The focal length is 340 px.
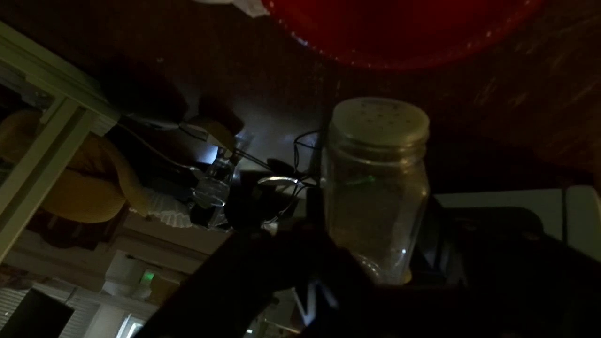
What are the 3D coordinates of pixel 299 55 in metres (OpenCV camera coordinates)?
(-0.002, -0.100, 0.300)

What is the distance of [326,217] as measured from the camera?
0.141 m

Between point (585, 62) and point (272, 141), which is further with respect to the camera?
point (272, 141)

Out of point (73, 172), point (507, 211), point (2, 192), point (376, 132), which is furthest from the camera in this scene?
point (73, 172)

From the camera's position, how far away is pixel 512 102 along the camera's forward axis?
277 millimetres

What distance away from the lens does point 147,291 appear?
2.267 metres

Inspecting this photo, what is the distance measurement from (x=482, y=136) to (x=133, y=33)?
0.353 metres

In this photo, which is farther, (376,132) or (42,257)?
(42,257)

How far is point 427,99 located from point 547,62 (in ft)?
0.293

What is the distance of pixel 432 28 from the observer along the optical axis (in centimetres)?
19.7

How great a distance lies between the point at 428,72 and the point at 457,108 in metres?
0.051

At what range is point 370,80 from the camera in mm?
302

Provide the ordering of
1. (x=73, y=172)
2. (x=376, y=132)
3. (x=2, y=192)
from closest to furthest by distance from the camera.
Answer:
(x=376, y=132)
(x=2, y=192)
(x=73, y=172)

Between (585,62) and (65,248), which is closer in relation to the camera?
(585,62)

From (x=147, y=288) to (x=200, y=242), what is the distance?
74.0 centimetres

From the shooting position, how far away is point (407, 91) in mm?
302

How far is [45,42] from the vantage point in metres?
0.403

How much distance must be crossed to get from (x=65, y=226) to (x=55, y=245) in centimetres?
10.7

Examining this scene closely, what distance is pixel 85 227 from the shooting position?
1857 millimetres

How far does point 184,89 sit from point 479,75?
31.1cm

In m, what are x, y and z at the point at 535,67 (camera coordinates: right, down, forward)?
(0.164, -0.072, 0.242)

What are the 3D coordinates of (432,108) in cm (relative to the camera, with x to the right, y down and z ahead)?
(11.8, -5.6, 31.1)

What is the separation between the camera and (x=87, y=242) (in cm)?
182.2
